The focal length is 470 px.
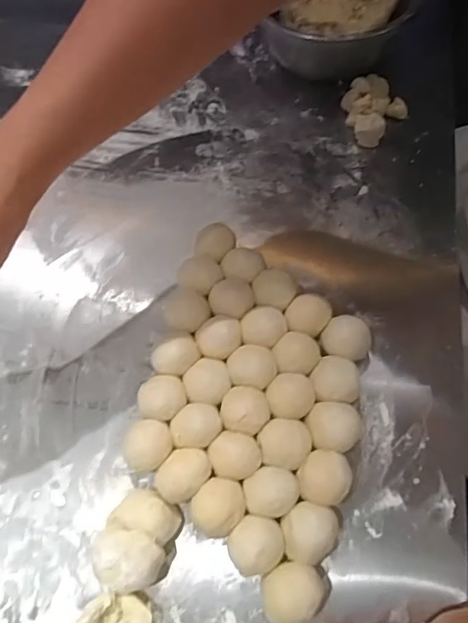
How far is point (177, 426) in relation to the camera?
1.266ft

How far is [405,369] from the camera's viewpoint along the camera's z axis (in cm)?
43.3

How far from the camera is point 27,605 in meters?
0.38

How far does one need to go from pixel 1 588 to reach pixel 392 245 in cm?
47.5

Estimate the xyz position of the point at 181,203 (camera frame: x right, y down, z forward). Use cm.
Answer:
(-5.9, -12.2, 52.7)

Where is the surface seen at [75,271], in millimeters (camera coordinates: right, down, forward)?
(-167, -42, 494)

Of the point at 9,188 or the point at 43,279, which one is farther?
the point at 43,279

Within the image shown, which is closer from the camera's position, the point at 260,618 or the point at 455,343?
the point at 260,618

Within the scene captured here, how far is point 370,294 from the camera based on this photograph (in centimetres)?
46.9

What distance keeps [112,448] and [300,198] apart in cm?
32.6

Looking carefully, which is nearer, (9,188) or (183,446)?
(9,188)

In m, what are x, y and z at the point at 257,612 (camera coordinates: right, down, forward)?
(0.018, 0.234, 0.363)

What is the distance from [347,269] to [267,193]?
0.13 m

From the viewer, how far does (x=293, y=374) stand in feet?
1.34

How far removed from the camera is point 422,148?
0.54 metres

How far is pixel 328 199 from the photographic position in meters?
0.52

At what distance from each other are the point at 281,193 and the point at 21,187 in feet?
1.02

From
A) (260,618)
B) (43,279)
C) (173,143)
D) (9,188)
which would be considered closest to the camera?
(9,188)

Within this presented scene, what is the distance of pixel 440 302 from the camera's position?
45.6cm

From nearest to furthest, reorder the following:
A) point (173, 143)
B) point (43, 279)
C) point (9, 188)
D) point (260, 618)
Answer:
point (9, 188) < point (260, 618) < point (43, 279) < point (173, 143)

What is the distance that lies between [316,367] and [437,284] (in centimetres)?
15.9

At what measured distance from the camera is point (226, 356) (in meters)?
0.42

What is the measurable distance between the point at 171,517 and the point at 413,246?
13.81 inches
